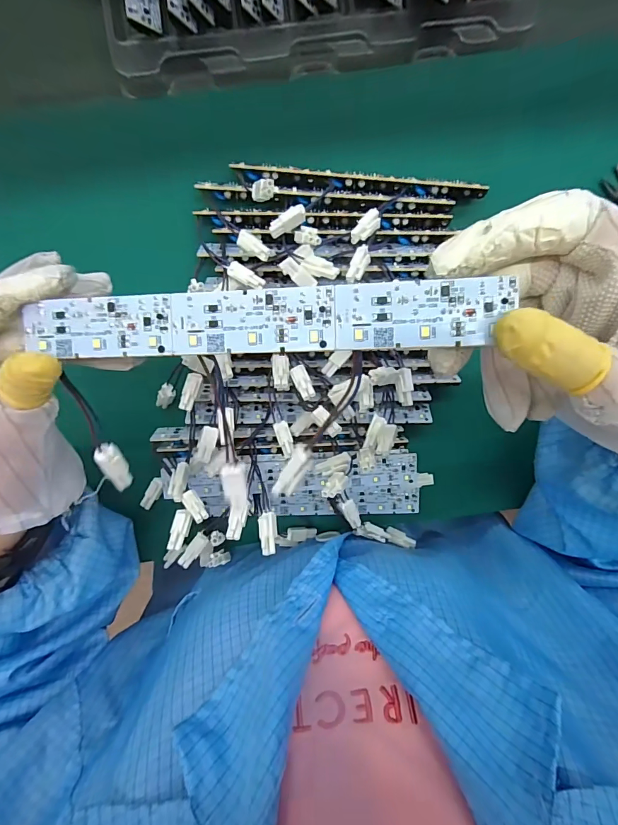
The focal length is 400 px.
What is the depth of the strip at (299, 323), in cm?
15.3
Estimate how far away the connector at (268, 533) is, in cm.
25.9
